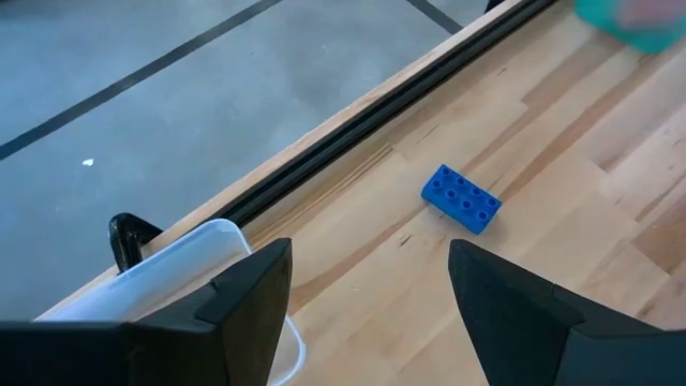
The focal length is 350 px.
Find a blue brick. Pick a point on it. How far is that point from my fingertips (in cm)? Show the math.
Where the fingertips would meet: at (377, 256), depth ≈ 11.0 cm
Blue brick: at (461, 199), depth ≈ 31.1 cm
Forward = object depth - fingertip depth = 31.1 - 11.0 = 20.1 cm
Right of the fingertips ≈ 9.4 cm
Down from the fingertips ≈ -1.6 cm
Distance = √(forward² + right² + down²) = √(20.1² + 9.4² + (-1.6)²) = 22.2 cm
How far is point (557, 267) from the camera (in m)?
0.300
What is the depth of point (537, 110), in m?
0.366
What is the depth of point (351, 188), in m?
0.342
